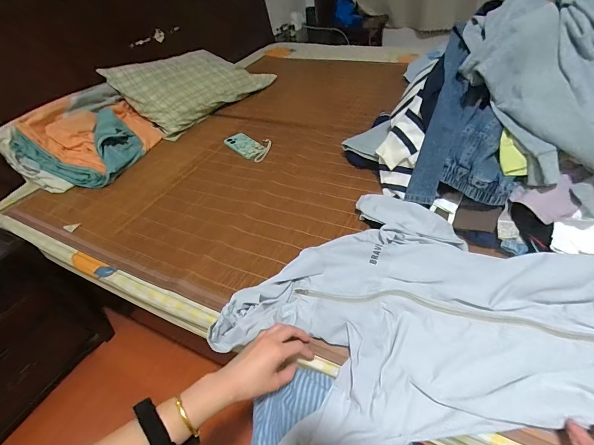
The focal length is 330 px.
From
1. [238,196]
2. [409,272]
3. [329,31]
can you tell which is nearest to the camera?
[409,272]

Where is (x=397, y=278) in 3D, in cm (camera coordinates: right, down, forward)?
(19.0, 10.7, 61.9)

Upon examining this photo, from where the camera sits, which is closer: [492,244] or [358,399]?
[358,399]

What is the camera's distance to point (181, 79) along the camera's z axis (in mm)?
1223

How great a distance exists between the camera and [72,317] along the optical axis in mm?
1015

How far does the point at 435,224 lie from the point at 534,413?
1.169 ft

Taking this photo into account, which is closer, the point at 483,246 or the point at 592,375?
the point at 592,375

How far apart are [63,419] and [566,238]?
4.719 feet

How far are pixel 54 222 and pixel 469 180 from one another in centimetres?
97.5

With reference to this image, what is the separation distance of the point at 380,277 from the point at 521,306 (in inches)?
9.08

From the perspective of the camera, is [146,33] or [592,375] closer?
[592,375]

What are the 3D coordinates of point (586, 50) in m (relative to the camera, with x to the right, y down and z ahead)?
(0.486, -0.289, 0.549)

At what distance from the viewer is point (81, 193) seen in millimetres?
959

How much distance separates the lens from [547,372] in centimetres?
46.1

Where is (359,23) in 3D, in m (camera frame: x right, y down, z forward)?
(0.431, -1.370, 2.243)

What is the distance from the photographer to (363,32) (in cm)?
222.9

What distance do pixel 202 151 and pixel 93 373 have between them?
83.1 centimetres

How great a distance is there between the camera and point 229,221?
2.632 feet

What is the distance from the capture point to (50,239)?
781mm

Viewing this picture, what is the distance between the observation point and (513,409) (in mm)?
431

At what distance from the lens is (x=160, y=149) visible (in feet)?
3.70

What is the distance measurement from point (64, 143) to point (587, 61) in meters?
1.32

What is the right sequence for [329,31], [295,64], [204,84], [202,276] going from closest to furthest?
[202,276]
[204,84]
[295,64]
[329,31]
